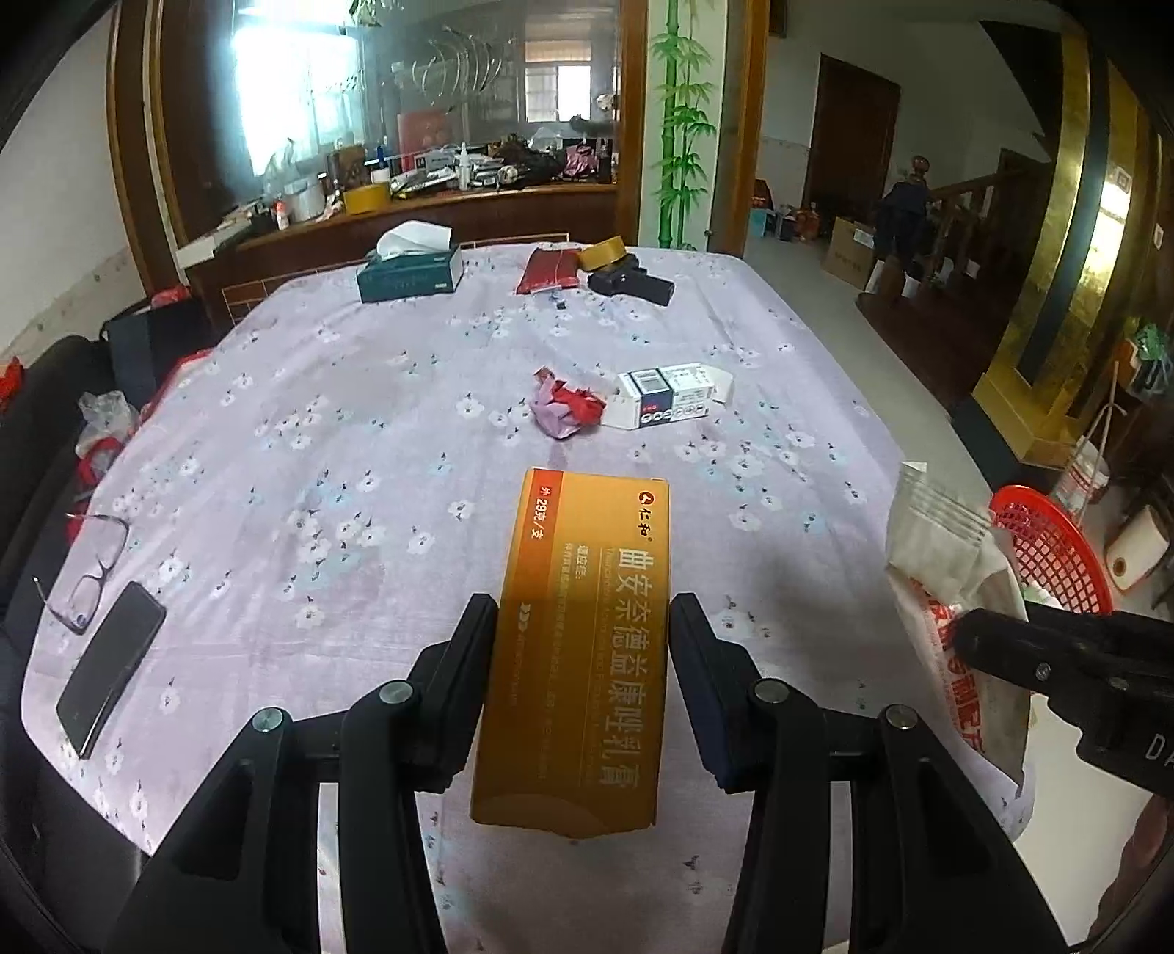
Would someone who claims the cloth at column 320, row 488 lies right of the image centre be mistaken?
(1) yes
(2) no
1
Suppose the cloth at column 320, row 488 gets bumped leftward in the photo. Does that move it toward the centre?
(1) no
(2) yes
1
